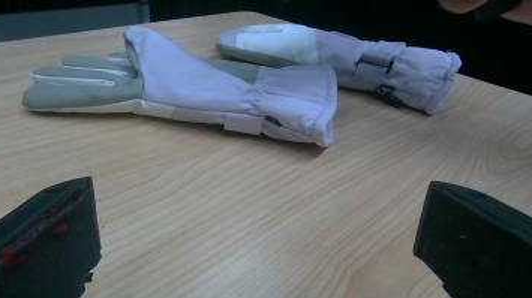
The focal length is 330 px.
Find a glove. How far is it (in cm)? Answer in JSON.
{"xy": [402, 71], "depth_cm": 29.5}
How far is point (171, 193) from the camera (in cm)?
19.2
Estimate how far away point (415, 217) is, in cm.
18.7
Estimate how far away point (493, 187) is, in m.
0.21
